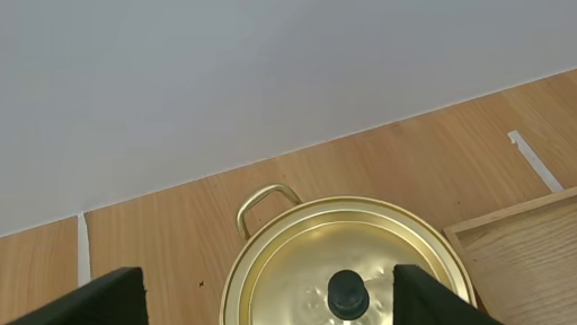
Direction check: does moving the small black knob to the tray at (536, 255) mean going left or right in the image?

right

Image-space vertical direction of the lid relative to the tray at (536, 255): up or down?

down

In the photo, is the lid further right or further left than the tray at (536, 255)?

left

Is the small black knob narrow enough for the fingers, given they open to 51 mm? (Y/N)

Y

